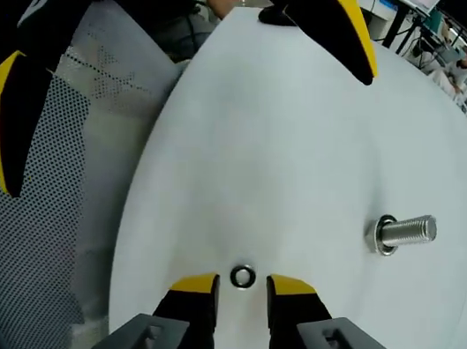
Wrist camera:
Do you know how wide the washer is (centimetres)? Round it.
2 cm

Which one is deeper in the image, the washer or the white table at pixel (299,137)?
The white table

